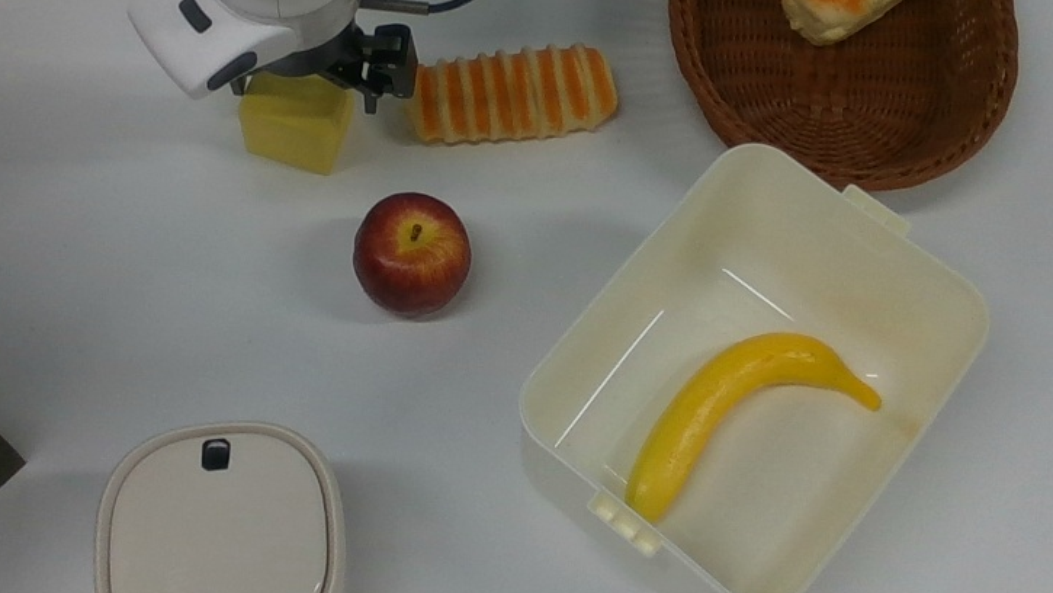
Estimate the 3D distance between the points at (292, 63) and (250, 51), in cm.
6.3
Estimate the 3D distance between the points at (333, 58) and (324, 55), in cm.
1.2
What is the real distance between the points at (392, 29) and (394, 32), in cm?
0.2
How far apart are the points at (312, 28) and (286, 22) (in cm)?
2.1
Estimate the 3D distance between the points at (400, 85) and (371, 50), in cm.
3.9
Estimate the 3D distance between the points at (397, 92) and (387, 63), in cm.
4.7
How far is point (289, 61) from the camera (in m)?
0.755
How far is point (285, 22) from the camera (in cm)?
68.4
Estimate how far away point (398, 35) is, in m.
0.803
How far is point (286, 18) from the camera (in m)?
0.679
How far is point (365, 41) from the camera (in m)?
0.805
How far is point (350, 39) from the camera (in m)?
0.786
